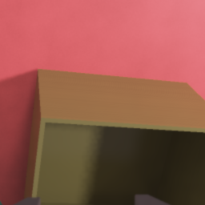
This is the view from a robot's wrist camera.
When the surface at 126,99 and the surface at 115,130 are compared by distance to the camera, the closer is the surface at 126,99.
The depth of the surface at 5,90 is 0.26 m.
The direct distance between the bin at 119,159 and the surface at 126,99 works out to 0.08 m.
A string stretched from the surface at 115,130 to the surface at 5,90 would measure 0.09 m.
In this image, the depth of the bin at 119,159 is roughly 0.30 m.
